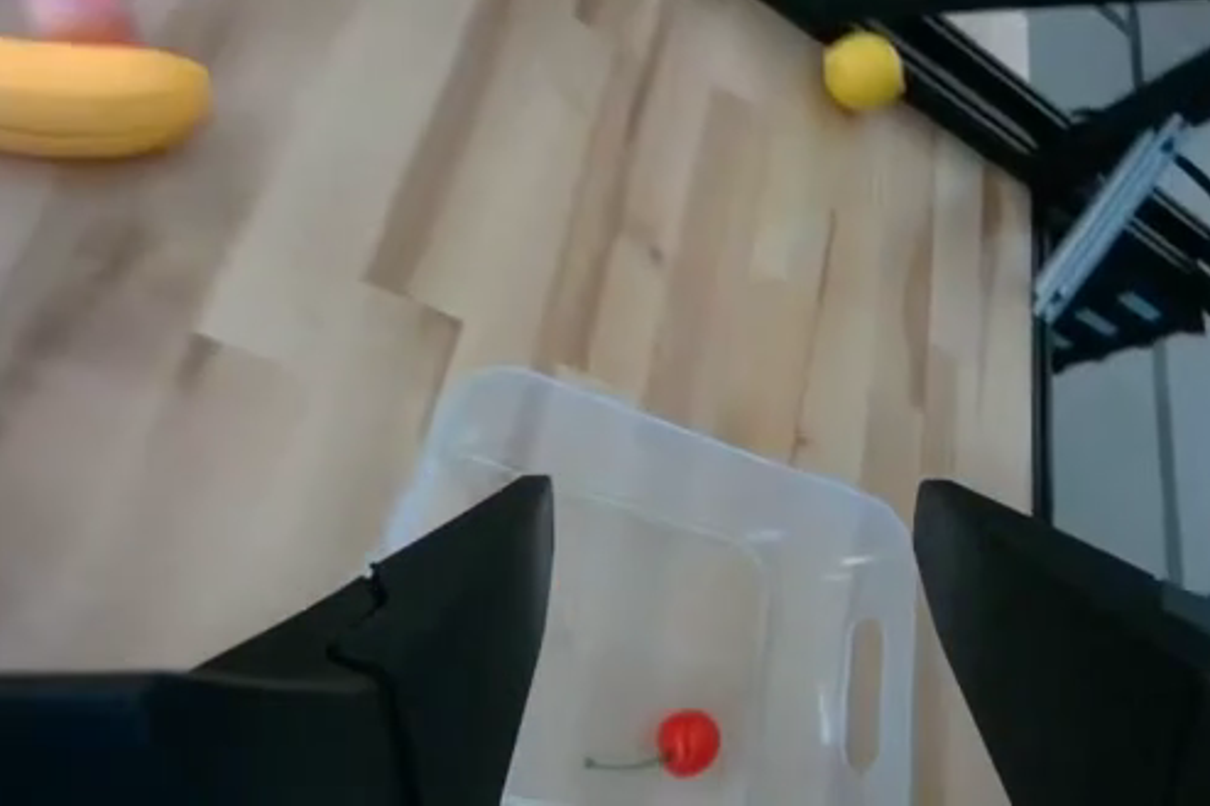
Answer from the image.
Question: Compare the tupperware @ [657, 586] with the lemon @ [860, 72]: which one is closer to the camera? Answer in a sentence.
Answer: It looks like the tupperware is nearer.

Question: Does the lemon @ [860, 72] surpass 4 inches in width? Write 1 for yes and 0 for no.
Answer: 0

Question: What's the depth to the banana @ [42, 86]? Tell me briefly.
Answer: Maybe 9.7 inches.

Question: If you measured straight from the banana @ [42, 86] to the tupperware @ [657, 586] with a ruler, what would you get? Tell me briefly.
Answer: roughly 11.1 inches

